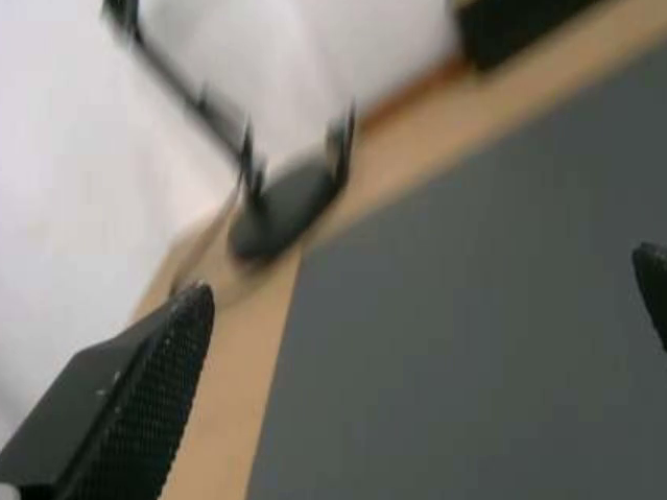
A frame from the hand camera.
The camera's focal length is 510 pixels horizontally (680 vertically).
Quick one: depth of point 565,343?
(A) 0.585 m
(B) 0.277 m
(B)
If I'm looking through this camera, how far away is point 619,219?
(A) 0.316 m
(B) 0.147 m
(A)
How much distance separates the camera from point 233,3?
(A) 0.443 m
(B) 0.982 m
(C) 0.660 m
(C)
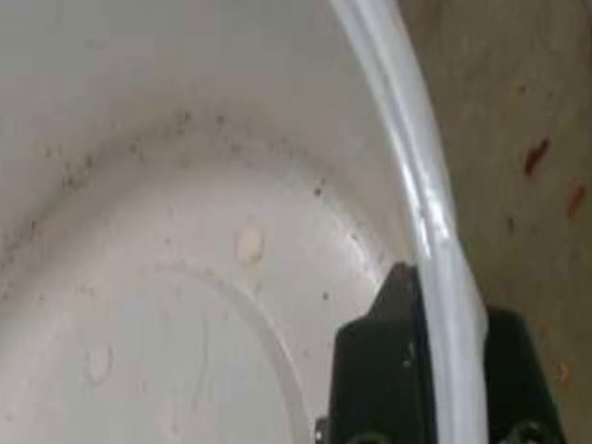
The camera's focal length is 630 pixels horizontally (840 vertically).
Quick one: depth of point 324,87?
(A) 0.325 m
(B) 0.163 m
(B)
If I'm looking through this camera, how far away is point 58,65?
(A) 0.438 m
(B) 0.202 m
(B)
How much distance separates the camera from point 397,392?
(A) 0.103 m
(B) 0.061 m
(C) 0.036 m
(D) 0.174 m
(A)
